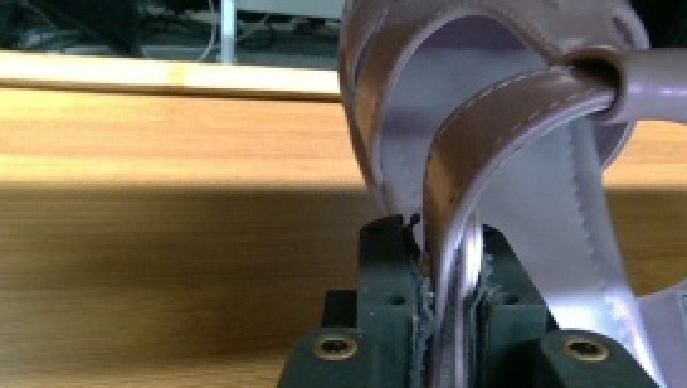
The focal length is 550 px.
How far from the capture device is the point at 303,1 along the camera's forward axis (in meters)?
1.72

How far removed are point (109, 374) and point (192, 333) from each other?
0.075 ft

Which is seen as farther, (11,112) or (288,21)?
(288,21)

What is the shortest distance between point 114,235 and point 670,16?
1434 millimetres

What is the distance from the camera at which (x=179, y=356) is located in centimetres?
14.6

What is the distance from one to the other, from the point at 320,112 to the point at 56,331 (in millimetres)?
142

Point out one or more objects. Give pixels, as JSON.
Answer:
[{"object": "sandal", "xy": [552, 187]}]

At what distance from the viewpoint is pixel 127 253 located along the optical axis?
171 mm

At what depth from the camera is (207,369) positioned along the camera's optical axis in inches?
5.70

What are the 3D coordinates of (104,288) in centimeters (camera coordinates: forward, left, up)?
(16.0, 6.8, -2.7)

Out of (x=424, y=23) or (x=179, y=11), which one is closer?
(x=424, y=23)

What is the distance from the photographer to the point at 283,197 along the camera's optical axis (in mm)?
202

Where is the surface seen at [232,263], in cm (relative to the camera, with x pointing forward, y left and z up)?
(17.5, 3.5, -2.2)

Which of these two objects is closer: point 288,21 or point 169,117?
point 169,117

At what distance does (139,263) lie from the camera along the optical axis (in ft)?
0.55

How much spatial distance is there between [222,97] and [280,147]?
0.136ft

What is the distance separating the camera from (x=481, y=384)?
0.08 metres

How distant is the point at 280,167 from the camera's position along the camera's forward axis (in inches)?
8.46
